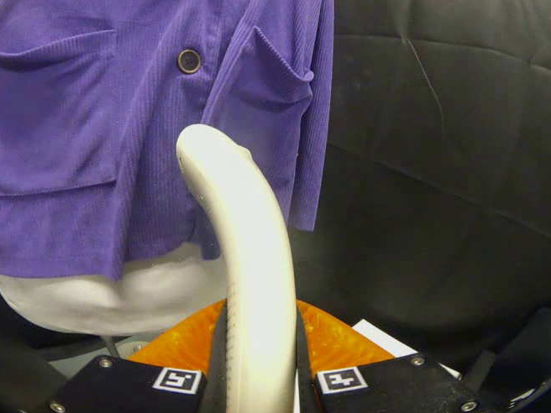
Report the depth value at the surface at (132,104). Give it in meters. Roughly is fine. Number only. 0.17
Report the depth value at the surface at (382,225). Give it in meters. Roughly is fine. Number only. 0.66
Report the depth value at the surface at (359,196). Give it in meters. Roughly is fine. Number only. 0.70
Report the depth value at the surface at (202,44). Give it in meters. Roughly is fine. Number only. 0.18
